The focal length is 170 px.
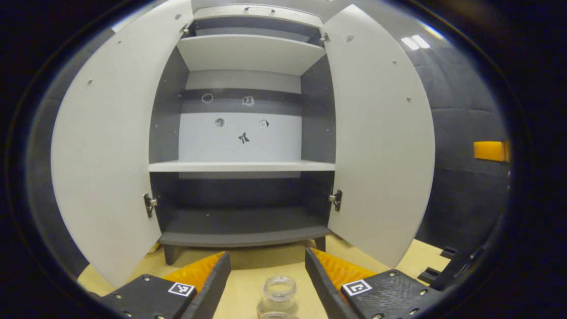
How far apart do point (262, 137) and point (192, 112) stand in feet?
1.041

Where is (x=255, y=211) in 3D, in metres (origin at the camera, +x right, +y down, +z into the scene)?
(-0.098, 0.213, 0.552)

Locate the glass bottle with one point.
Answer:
(277, 305)

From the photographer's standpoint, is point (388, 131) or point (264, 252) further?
point (264, 252)

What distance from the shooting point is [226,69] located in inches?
22.34

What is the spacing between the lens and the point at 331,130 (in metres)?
0.463

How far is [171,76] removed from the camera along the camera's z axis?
0.358m

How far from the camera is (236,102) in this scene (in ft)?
2.006

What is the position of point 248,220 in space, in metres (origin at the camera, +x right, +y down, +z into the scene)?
(-0.110, 0.222, 0.480)

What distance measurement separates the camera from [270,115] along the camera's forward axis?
662 millimetres

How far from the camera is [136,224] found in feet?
0.620

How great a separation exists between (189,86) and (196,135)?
251 millimetres

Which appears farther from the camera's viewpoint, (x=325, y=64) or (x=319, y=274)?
(x=325, y=64)

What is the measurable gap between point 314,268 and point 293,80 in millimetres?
773

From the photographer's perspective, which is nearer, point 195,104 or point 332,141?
point 332,141

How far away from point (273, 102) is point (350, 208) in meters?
0.552

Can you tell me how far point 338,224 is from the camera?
380 mm

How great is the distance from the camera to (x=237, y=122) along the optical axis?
0.623m
